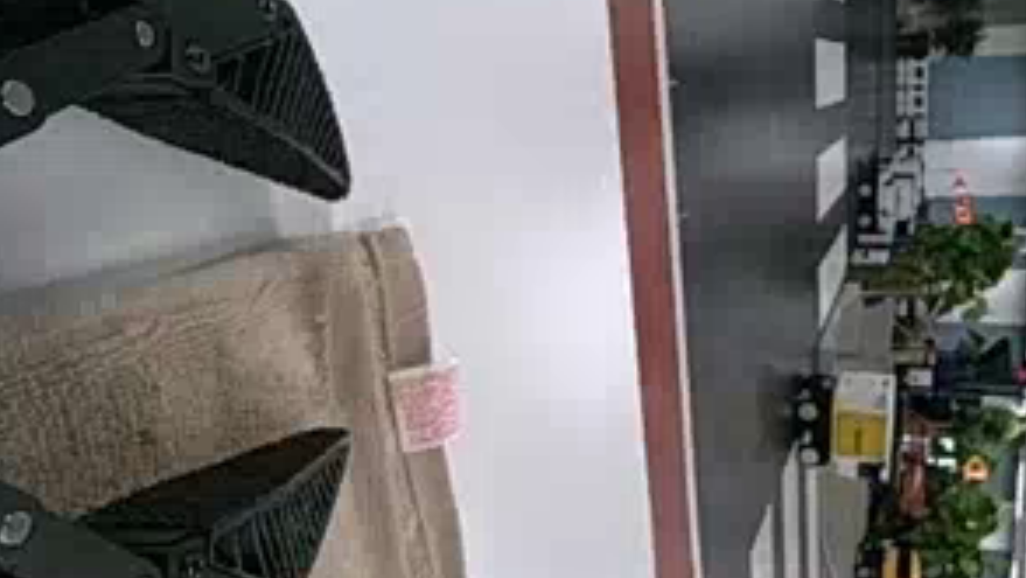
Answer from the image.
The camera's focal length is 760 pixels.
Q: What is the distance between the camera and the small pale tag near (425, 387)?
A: It's roughly 0.231 meters from the lens.
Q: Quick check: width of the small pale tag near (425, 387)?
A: Looks like 0.018 meters.
